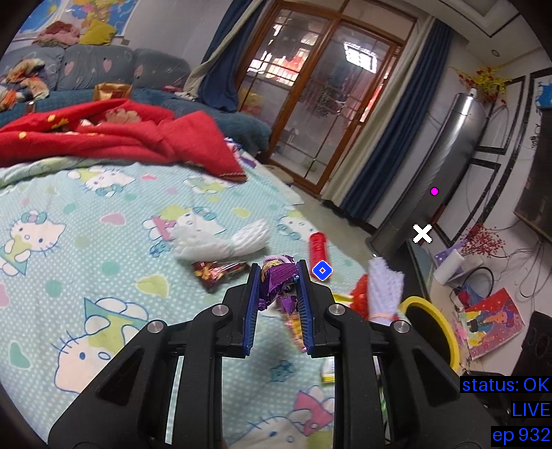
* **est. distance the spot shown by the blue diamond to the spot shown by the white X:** 1.89 meters
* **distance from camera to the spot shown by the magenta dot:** 1.45 meters
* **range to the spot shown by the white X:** 1.67 meters
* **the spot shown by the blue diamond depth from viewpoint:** 0.31 meters
